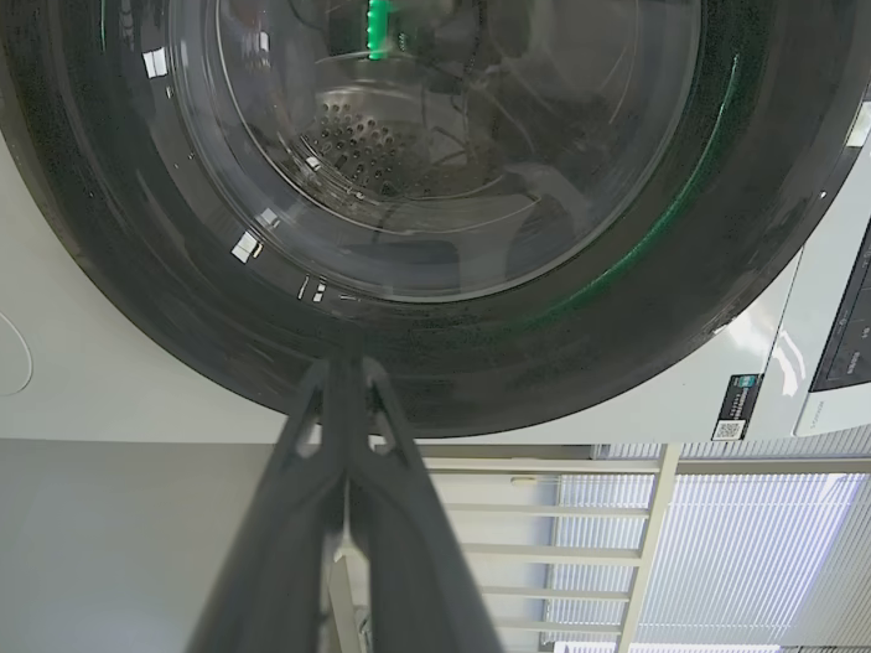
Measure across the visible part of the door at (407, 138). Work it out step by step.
True size: about 42.6 cm
Endpoints: (5, 138), (848, 138)
Apparent size = 848 - 5 = 843 px
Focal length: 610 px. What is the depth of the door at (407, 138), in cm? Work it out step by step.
Distance = focal length * true size / apparent size = 610 * 42.6 / 843 = 30.8 cm
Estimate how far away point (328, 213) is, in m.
0.390
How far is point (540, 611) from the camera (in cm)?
161.5
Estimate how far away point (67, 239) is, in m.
0.358
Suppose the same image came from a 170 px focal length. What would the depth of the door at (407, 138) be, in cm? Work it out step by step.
Distance = focal length * true size / apparent size = 170 * 42.6 / 843 = 8.6 cm
